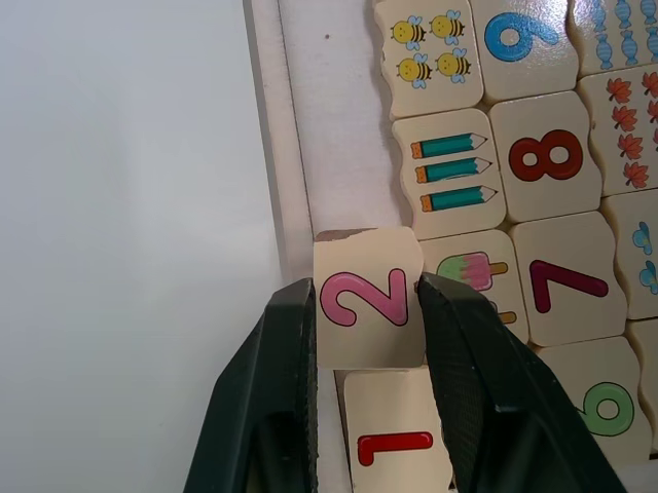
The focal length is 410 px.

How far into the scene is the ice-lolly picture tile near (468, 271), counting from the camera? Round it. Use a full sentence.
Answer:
Looking through the camera, the ice-lolly picture tile near (468, 271) is about 12 cm away.
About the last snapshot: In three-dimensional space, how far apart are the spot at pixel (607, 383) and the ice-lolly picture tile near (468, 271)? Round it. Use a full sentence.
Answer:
Measured in 3D, the distance from the spot at pixel (607, 383) to the ice-lolly picture tile near (468, 271) is 5 cm.
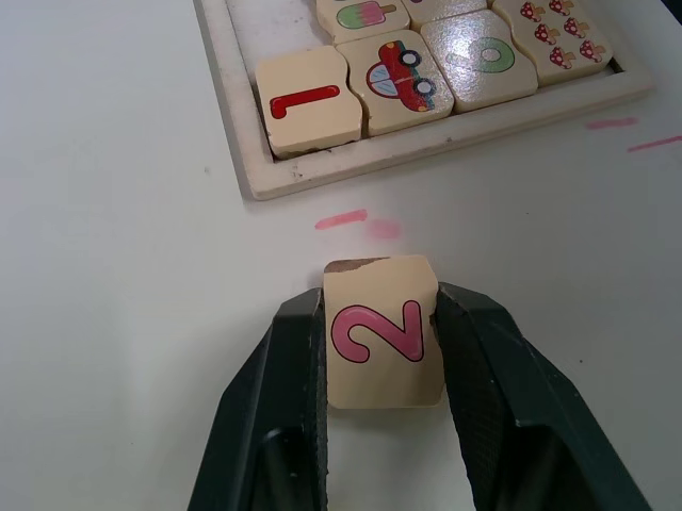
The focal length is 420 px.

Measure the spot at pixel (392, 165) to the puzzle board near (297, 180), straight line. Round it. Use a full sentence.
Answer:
The segment joining the spot at pixel (392, 165) and the puzzle board near (297, 180) has a length of 3 cm.
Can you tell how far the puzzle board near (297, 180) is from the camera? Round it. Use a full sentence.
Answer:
In camera coordinates, the puzzle board near (297, 180) has a depth of 12 cm.
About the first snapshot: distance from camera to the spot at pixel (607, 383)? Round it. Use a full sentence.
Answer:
The distance between the lens and the spot at pixel (607, 383) is 11 cm.
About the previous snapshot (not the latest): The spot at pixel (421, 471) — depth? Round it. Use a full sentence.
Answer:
In camera coordinates, the spot at pixel (421, 471) has a depth of 11 cm.
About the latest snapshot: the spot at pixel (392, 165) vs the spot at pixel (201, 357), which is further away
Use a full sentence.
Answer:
When the spot at pixel (392, 165) and the spot at pixel (201, 357) are compared by camera distance, the farther is the spot at pixel (392, 165).
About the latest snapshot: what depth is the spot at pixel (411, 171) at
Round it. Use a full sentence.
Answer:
Seen from the camera, the spot at pixel (411, 171) lies at a depth of 12 cm.
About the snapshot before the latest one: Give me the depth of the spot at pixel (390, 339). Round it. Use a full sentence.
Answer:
Judging by eye, the spot at pixel (390, 339) is 9 cm from the camera.
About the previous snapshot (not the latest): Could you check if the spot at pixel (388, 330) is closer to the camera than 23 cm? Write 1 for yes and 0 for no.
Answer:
1
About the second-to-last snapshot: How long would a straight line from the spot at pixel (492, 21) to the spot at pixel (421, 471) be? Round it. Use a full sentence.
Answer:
A straight line from the spot at pixel (492, 21) to the spot at pixel (421, 471) would be 13 cm long.
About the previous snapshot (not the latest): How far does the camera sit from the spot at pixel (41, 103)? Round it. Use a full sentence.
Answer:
The spot at pixel (41, 103) lies at roughly 13 cm from the camera.
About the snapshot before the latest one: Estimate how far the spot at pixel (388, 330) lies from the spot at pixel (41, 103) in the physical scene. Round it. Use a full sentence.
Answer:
The Euclidean distance from the spot at pixel (41, 103) to the spot at pixel (388, 330) measures 13 cm.
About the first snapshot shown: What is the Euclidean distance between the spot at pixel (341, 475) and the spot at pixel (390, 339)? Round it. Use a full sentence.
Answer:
The spot at pixel (341, 475) and the spot at pixel (390, 339) are 5 cm apart.
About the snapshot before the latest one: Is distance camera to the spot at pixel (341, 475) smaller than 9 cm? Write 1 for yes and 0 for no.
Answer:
0
